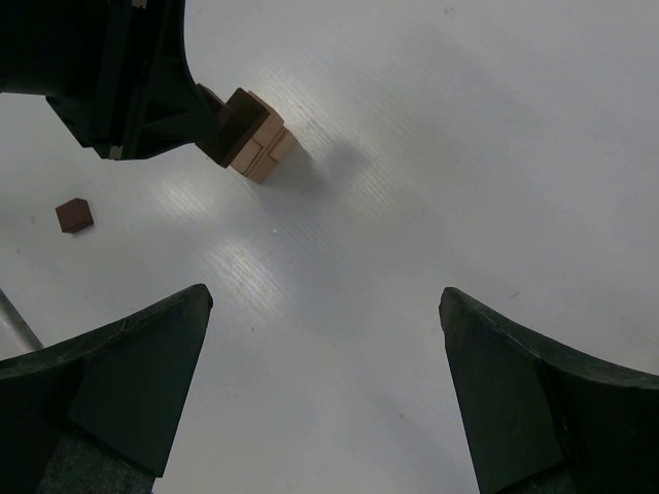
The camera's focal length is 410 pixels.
The axial distance from the jaws to the dark reddish-brown block @ (74,215) is 22.0 centimeters.
To line the gripper up with the dark reddish-brown block @ (74,215), it needs to move 28.3 centimeters to the left.
